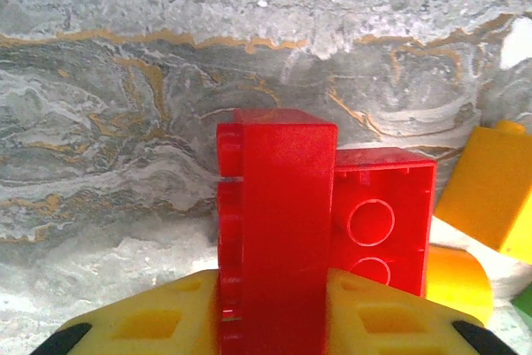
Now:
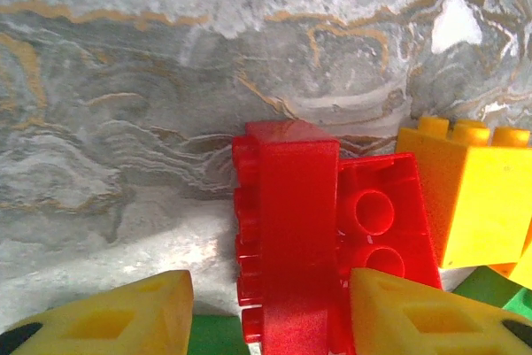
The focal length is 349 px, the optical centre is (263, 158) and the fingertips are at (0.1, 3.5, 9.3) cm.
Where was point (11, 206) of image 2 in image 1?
[133, 208]
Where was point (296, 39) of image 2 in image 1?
[380, 59]
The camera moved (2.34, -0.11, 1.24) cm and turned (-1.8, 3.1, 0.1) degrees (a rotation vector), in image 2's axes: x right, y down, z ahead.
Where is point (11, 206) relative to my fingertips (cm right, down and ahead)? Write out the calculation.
Same point in image 1: (133, 208)
Lens distortion: small
Corrected for the turn = (133, 208) rotated by (1.8, -3.1, -0.1) degrees = (112, 198)
Shift in x = 112 - 11 = 101 px
Pixels from centre = 112 - 263 = -151 px
Depth = (focal length * move right - pixels from centre * move ahead) / shift = (349 * 2.34 - (-151) * 1.24) / 101 = (816.66 - (-187.24)) / 101 = 1003.9 / 101 = 9.9 cm
Right of the camera: about -7.3 cm
Down from the camera: about 1.4 cm
Offset = (right, down, depth) - fingertips = (-7.3, 1.4, 9.9) - (0.1, 3.5, 9.3) = (-7.4, -2.1, 0.6) cm
Between the fingers? no
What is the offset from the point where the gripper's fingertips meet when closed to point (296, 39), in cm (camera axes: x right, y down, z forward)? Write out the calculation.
Same point in image 1: (380, 59)
Lens distortion: small
Corrected for the turn = (380, 59) rotated by (1.8, -3.1, -0.1) degrees = (360, 49)
Shift in x = 360 - 296 = 64 px
Pixels from centre = 360 - 263 = 97 px
Depth = (focal length * move right - pixels from centre * move ahead) / shift = (349 * 2.34 - 97 * 1.24) / 64 = (816.66 - 120.28) / 64 = 696.38 / 64 = 10.9 cm
Right of the camera = (x - centre x) * depth / focal length = (296 - 263) * 10.9 / 349 = 1.0 cm
Down from the camera = (y - centre y) * depth / focal length = (39 - 158) * 10.9 / 349 = -3.7 cm
Offset = (right, down, depth) - fingertips = (1.0, -3.7, 10.9) - (0.1, 3.5, 9.3) = (0.9, -7.2, 1.6) cm
Between the fingers? no
